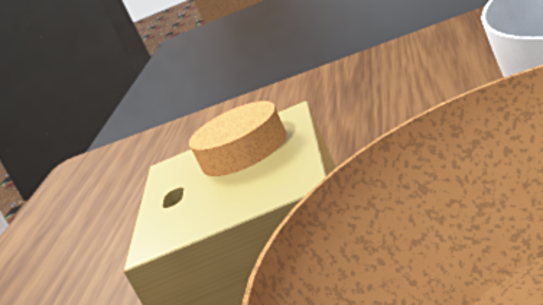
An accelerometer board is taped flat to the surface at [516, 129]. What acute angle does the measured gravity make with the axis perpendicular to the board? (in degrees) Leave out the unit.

55

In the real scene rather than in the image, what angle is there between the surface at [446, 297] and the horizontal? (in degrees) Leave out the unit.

36

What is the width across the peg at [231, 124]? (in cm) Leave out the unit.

3.7

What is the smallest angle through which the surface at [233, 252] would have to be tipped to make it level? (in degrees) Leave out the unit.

90

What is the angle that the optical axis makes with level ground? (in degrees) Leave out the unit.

21

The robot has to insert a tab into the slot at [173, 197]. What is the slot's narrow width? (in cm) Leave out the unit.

0.9

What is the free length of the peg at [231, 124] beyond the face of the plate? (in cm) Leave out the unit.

1.2

